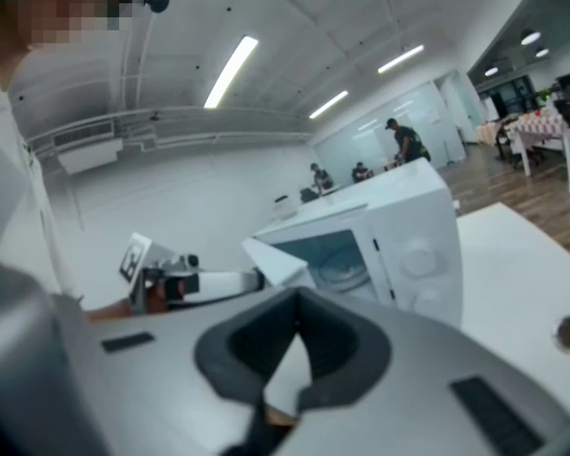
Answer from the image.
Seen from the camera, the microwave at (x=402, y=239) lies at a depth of 0.17 m.
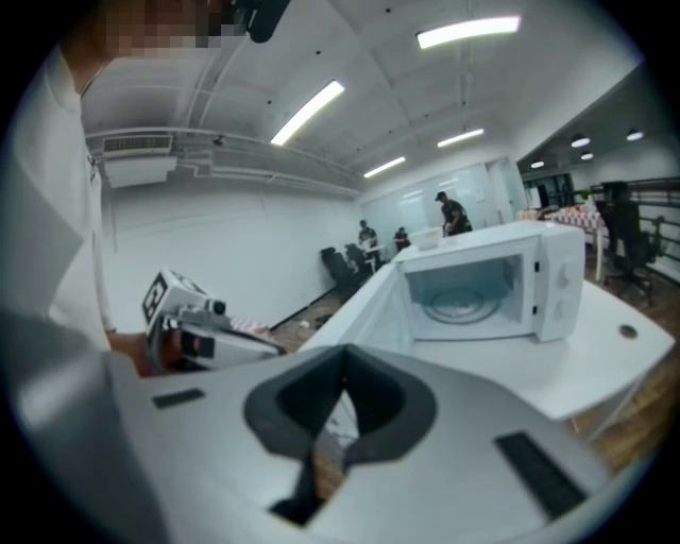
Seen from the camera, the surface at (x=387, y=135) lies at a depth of 3.72 m.
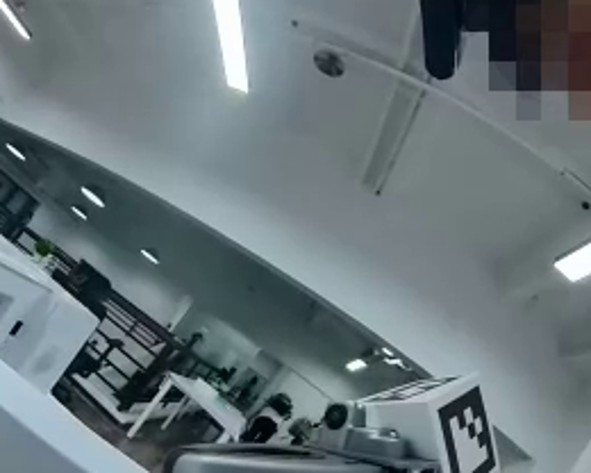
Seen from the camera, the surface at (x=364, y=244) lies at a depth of 3.59 m.
